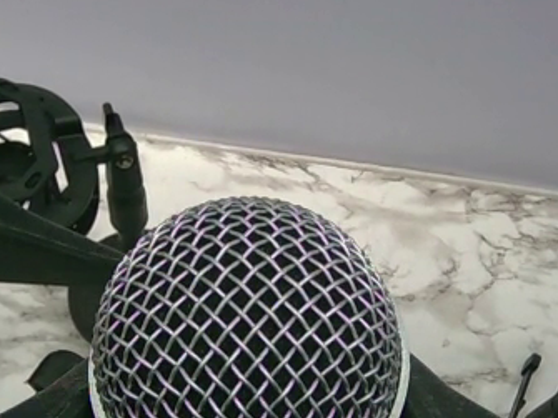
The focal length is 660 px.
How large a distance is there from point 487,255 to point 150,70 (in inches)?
13.23

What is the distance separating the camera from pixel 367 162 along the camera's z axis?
63.1 cm

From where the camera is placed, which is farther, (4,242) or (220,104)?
(220,104)

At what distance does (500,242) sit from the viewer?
23.40 inches

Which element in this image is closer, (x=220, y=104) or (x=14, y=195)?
(x=14, y=195)

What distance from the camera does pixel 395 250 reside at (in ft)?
1.89

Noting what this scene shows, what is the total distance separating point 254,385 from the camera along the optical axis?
8.4 cm

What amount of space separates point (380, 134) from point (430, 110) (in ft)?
0.17

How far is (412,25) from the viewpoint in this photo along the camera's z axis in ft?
1.67

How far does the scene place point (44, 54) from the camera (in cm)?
56.2

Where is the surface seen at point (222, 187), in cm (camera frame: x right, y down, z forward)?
(-5.1, -1.9, 59.4)

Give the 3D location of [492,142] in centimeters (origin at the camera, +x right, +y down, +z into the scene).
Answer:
(19.5, -6.0, 60.3)

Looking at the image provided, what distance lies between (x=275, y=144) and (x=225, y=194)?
0.243 ft

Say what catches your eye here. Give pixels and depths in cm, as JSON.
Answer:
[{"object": "microphone", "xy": [247, 345], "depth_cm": 8.5}]

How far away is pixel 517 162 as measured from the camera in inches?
24.46

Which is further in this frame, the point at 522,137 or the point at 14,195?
the point at 522,137

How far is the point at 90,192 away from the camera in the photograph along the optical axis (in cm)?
34.6

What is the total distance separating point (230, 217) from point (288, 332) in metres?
0.02
